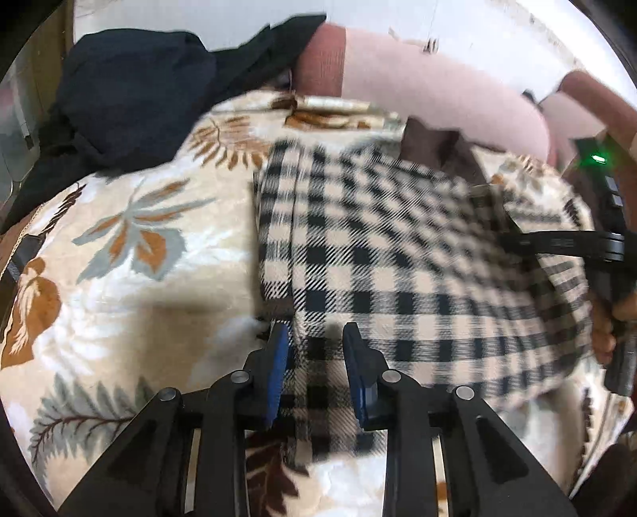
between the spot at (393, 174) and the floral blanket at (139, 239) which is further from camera The spot at (393, 174).
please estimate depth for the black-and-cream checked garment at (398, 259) Maybe 155 millimeters.
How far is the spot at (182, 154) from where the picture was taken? Roughly 259 millimeters.
